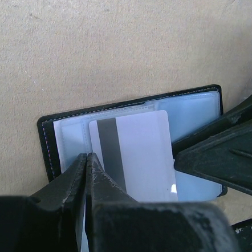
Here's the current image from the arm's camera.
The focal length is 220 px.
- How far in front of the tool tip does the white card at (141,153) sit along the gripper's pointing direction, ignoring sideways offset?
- 1.1 centimetres
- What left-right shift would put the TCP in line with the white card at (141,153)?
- 4.0 centimetres to the right
